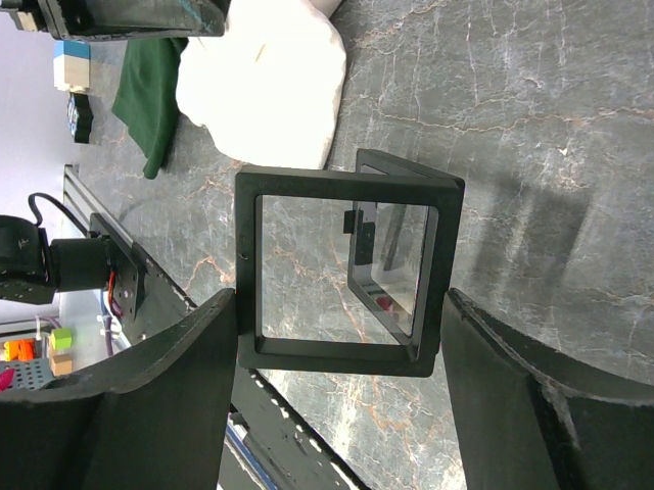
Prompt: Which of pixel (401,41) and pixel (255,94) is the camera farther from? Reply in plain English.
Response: Of the pair pixel (401,41) and pixel (255,94), the one farther out is pixel (255,94).

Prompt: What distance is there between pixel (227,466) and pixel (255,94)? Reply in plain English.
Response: The real-world distance between pixel (227,466) and pixel (255,94) is approximately 0.284 meters.

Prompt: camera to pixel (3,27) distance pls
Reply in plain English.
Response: The z-distance from the camera to pixel (3,27) is 0.655 meters.

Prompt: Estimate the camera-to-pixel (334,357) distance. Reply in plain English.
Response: The depth of pixel (334,357) is 0.149 meters.

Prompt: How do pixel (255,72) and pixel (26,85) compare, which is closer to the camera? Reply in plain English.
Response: When pixel (255,72) and pixel (26,85) are compared by distance to the camera, the closer is pixel (255,72).

